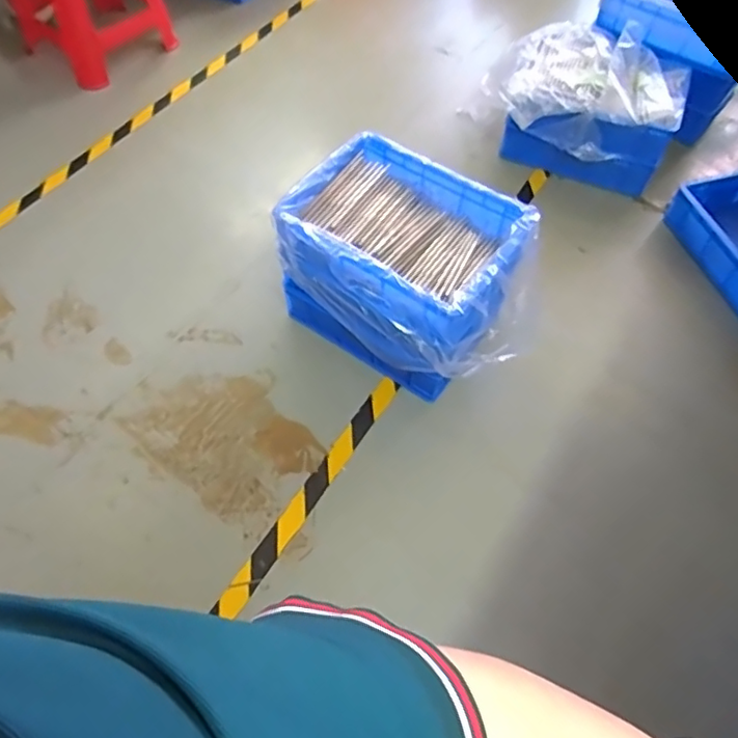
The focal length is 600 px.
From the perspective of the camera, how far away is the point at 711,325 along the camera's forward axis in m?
1.37

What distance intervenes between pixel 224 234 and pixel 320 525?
0.77 meters

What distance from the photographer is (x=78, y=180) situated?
61.31 inches

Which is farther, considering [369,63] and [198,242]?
[369,63]

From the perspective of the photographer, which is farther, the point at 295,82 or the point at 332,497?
the point at 295,82

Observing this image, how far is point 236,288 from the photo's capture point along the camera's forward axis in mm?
1406

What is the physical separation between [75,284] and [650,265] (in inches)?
53.31

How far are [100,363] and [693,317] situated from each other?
1321 mm

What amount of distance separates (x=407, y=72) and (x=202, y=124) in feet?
2.01

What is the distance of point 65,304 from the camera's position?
134.5 cm

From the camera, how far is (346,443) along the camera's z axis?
1.17m

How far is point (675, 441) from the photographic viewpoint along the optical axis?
4.095 feet

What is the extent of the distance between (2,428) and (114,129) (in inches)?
35.33

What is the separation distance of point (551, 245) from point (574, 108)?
0.31 meters

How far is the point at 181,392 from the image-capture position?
4.055 feet

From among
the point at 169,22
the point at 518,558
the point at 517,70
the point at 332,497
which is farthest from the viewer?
the point at 169,22

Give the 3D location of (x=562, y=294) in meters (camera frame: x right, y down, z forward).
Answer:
(0.428, -0.166, 1.337)

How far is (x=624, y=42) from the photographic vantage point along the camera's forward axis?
1.40 m

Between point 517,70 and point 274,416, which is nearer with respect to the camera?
point 274,416

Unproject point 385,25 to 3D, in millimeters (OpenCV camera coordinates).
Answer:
(50, -1051, 1817)

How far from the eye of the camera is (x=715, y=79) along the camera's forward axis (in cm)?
141.6

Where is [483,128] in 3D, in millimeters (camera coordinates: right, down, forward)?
(310, -654, 1624)

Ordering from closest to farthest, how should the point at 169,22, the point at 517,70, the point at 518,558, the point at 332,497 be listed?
1. the point at 518,558
2. the point at 332,497
3. the point at 517,70
4. the point at 169,22
